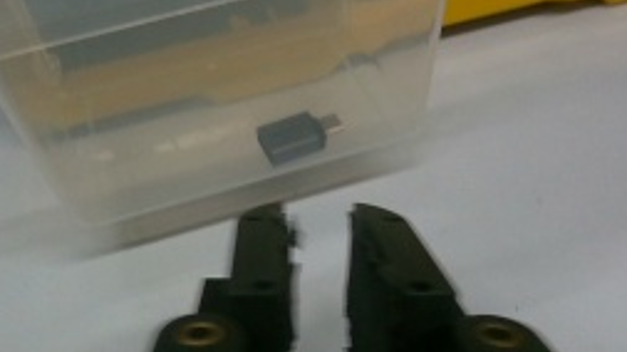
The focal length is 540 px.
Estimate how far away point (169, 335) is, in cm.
7.2
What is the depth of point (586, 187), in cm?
18.4
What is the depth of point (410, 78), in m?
0.16
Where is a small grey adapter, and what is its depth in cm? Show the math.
Location: (296, 132)
Opposite edges: (263, 148), (341, 122)
Size in pixels = √((341 - 263)² + (148 - 122)²) = 82 px
Real size ≈ 2.5 cm
Distance = focal length × real size / size in pixels = 540 × 2.5 / 82 = 16.5 cm
